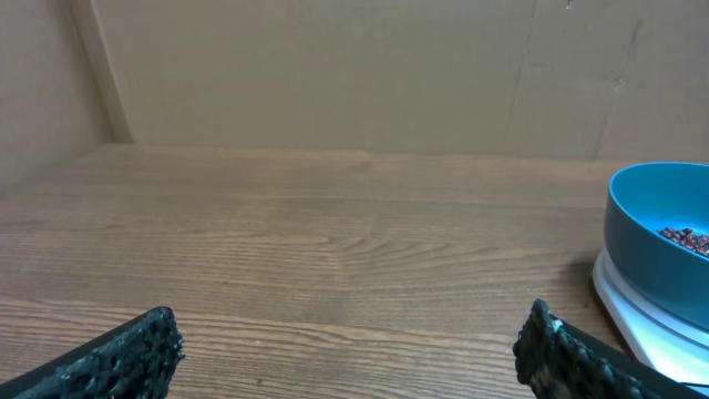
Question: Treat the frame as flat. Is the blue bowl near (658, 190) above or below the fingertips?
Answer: above

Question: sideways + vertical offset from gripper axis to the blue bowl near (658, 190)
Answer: right 282 mm, down 65 mm

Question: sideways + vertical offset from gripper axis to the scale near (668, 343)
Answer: right 226 mm, down 133 mm

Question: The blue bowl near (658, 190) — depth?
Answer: approximately 331 mm

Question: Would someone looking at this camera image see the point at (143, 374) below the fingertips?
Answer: yes

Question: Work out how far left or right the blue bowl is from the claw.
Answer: right 282 mm

